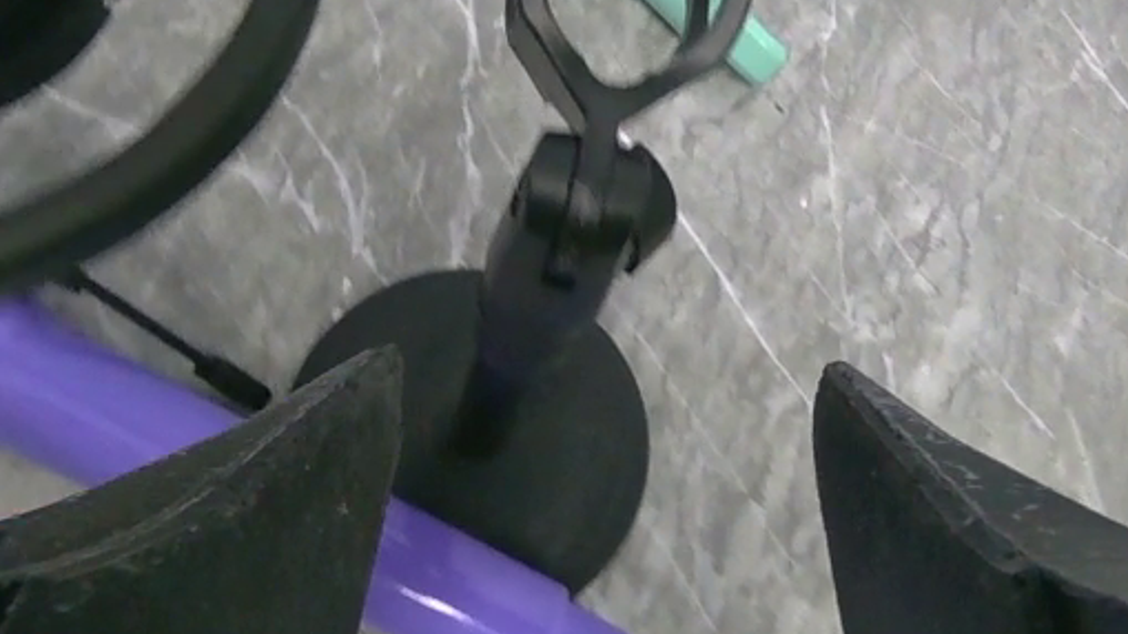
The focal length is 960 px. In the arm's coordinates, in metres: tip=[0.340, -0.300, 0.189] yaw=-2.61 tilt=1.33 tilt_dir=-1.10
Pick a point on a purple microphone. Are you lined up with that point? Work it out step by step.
Purple microphone: at (38, 393)
Spot straight below the gripper: (495, 534)
Error right in the picture ≈ -0.122 m
Error up in the picture ≈ 0.024 m
Picture right, in the arm's axes = (cos(yaw), sin(yaw)) = (cos(-2.61), sin(-2.61)) = (-0.862, -0.507)
Picture up, in the arm's axes = (-sin(yaw), cos(yaw)) = (0.507, -0.862)
Move = error right * picture right + error up * picture up = -0.122 * (-0.862, -0.507) + 0.024 * (0.507, -0.862) = (0.117, 0.041) m
Goal = tip + move = (0.340, -0.300) + (0.117, 0.041) = (0.457, -0.259) m
Length of the move = sqrt(0.117^2 + 0.041^2) = 0.124 m
Lined up (within 0.02 m)? 0.124 >= 0.02, so no
